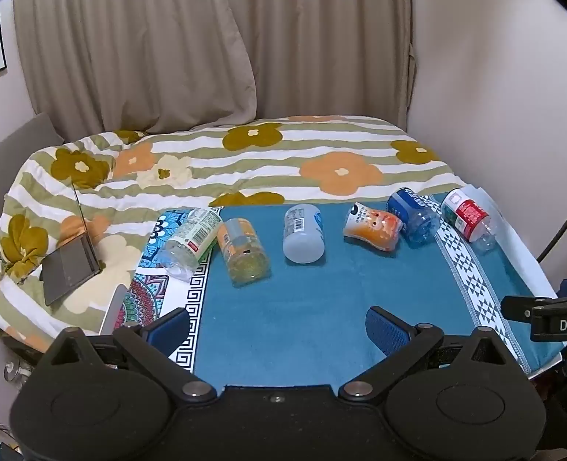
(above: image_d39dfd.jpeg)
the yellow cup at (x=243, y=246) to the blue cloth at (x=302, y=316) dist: 0.12 m.
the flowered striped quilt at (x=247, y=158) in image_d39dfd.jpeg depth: 1.03 m.
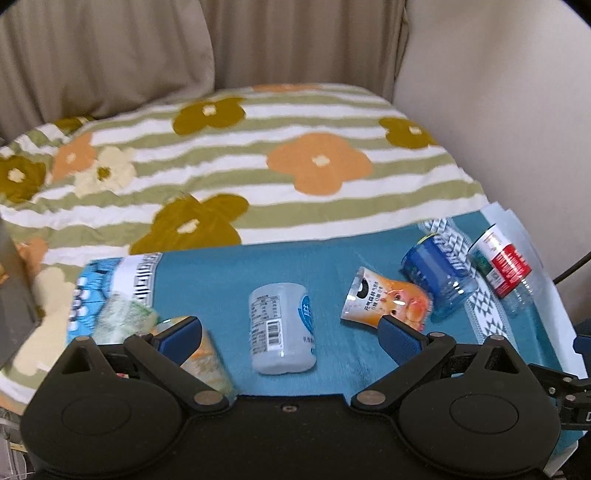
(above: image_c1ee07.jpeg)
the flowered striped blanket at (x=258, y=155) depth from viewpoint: 0.74 m.
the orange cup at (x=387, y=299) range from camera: 0.25 m.
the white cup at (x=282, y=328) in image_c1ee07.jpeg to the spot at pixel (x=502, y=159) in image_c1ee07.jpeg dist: 0.94 m.
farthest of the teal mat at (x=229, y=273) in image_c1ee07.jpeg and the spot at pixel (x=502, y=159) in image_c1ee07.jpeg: The spot at pixel (x=502, y=159) in image_c1ee07.jpeg.
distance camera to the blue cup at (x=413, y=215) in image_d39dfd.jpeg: 0.40 m.
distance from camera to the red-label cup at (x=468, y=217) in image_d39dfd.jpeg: 0.41 m.
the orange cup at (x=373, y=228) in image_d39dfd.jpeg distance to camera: 0.39 m.
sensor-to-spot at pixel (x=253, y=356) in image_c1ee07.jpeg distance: 0.23 m.
